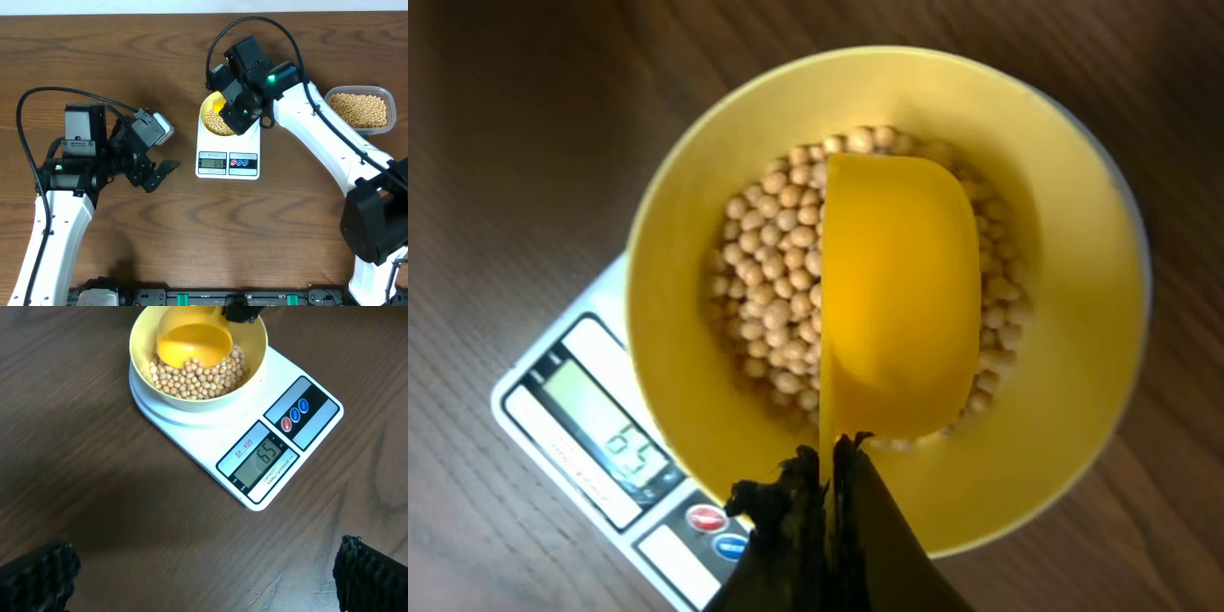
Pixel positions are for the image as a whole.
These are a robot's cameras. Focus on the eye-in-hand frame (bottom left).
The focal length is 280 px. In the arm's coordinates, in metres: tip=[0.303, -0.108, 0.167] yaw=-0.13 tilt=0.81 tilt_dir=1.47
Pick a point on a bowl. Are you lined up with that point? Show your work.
Bowl: at (141, 340)
Spot straight below the gripper: (210, 560)
Gap right in the picture ≈ -0.064 m
Gap up in the picture ≈ 0.185 m
Picture right, in the arm's axes = (cos(yaw), sin(yaw)) = (cos(-0.13), sin(-0.13)) = (0.992, -0.130)
Picture up, in the arm's axes = (-sin(yaw), cos(yaw)) = (0.130, 0.992)
Move = gap right × picture right + gap up × picture up = -0.064 × (0.992, -0.130) + 0.185 × (0.130, 0.992) = (-0.039, 0.192) m
Target = tip + move = (0.303, -0.108) + (-0.039, 0.192) = (0.264, 0.084) m
Length of the move = √((-0.039)² + 0.192²) = 0.196 m
Lined up (within 0.02 m)? 0.196 ≥ 0.02, so no
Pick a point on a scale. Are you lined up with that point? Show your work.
Scale: at (211, 433)
Spot straight below the gripper: (210, 560)
Gap right in the picture ≈ 0.000 m
Gap up in the picture ≈ 0.117 m
Picture right, in the arm's axes = (cos(yaw), sin(yaw)) = (cos(-0.13), sin(-0.13)) = (0.992, -0.130)
Picture up, in the arm's axes = (-sin(yaw), cos(yaw)) = (0.130, 0.992)
Move = gap right × picture right + gap up × picture up = 0.000 × (0.992, -0.130) + 0.117 × (0.130, 0.992) = (0.015, 0.116) m
Target = tip + move = (0.303, -0.108) + (0.015, 0.116) = (0.318, 0.008) m
Length of the move = √(0.015² + 0.116²) = 0.117 m
Lined up (within 0.02 m)? 0.117 ≥ 0.02, so no
